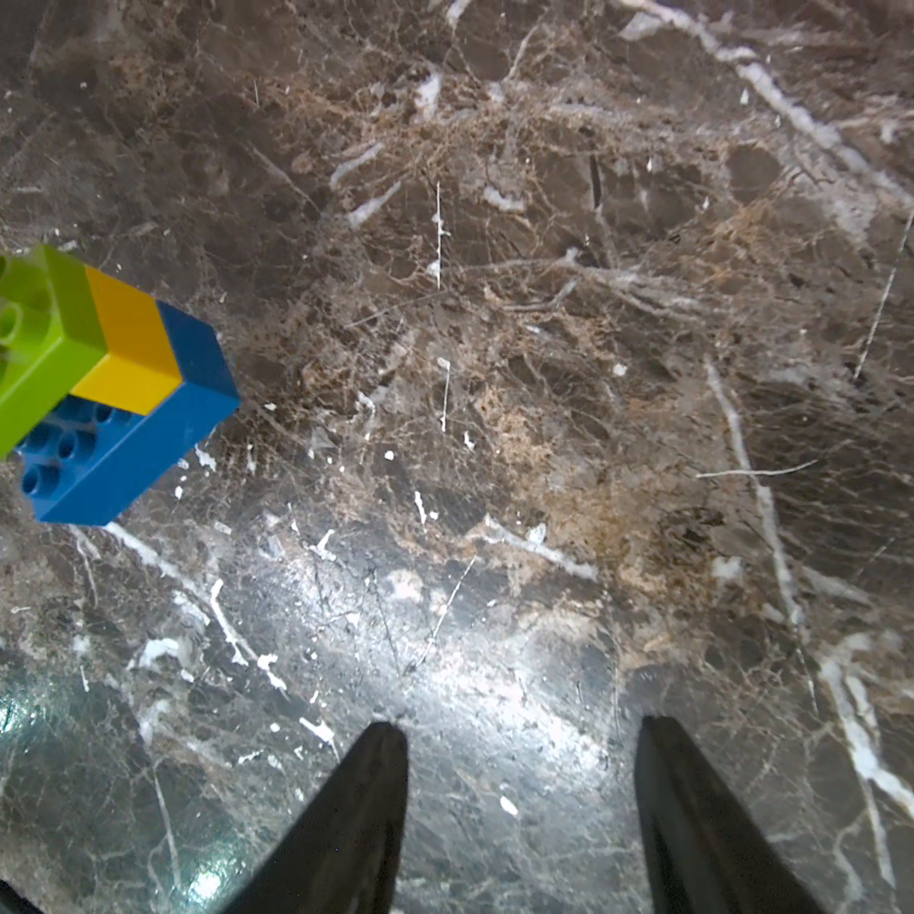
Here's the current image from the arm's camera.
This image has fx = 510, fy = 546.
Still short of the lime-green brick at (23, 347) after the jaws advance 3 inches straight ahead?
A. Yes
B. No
B
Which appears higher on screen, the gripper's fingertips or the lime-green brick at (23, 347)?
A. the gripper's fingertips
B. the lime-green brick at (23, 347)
B
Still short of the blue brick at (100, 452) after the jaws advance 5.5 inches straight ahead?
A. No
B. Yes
A
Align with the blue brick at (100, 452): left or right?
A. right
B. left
B
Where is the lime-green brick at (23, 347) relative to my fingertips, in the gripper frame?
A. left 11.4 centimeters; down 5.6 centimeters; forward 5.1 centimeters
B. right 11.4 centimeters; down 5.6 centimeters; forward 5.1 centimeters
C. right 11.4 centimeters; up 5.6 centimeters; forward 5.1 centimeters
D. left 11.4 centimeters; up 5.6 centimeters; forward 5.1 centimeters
D
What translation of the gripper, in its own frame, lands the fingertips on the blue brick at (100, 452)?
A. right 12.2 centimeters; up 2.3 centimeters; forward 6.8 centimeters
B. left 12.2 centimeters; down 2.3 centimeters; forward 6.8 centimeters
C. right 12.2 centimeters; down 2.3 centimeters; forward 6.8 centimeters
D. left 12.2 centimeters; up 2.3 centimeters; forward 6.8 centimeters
D
